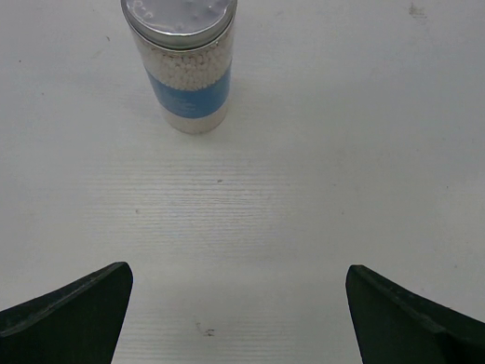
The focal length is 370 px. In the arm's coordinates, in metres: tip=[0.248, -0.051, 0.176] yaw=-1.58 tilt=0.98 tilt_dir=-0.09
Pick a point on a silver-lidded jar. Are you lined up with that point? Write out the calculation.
Silver-lidded jar: at (182, 36)
Spot straight below the gripper: (221, 266)
Offset right in the picture ≈ -0.027 m
Offset up in the picture ≈ 0.109 m
Picture right, in the arm's axes = (cos(yaw), sin(yaw)) = (cos(-1.58), sin(-1.58)) = (-0.009, -1.000)
Picture up, in the arm's axes = (-sin(yaw), cos(yaw)) = (1.000, -0.009)
Move = offset right * picture right + offset up * picture up = -0.027 * (-0.009, -1.000) + 0.109 * (1.000, -0.009) = (0.109, 0.026) m
New position = tip + move = (0.248, -0.051) + (0.109, 0.026) = (0.357, -0.025) m
Distance to move = sqrt(0.109^2 + 0.026^2) = 0.112 m
Lined up (within 0.02 m)? 0.112 >= 0.02, so no
